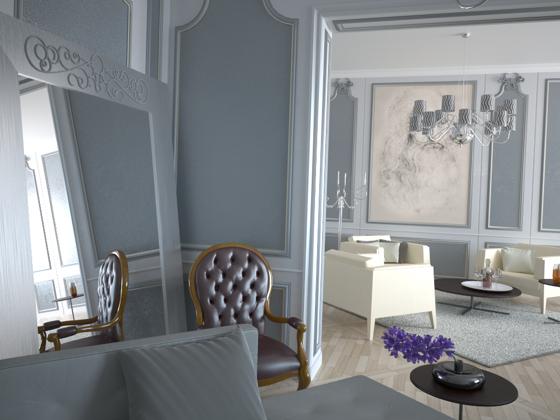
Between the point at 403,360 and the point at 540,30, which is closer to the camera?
the point at 403,360

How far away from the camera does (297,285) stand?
116 inches

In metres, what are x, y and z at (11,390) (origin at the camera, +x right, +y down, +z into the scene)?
(-0.70, 0.49, 1.26)

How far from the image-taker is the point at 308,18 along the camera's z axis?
290cm

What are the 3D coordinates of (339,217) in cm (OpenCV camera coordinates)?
(74, 20, 601)

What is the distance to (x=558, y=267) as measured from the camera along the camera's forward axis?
4417 mm

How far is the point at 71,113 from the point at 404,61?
4601mm

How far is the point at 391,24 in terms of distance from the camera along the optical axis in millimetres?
2977

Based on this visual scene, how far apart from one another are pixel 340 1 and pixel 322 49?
0.28 m

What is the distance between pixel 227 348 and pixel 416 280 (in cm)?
285

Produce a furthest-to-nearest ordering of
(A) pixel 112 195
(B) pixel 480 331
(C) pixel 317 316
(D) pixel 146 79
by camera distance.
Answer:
(B) pixel 480 331 → (C) pixel 317 316 → (D) pixel 146 79 → (A) pixel 112 195

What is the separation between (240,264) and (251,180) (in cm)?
54

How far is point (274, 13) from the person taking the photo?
116 inches

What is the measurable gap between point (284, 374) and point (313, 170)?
1.17 meters

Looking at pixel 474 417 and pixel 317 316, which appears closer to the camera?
pixel 474 417

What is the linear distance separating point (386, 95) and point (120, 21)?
435 cm

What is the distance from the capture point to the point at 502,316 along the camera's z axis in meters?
4.64

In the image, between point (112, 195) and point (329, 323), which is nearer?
point (112, 195)

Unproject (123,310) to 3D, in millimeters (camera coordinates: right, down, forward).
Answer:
(-791, 549, 2448)

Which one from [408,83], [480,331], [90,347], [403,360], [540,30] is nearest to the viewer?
[90,347]

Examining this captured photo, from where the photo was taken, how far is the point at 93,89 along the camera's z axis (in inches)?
92.1

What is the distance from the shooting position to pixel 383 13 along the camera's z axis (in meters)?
2.80

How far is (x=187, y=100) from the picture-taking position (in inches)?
123
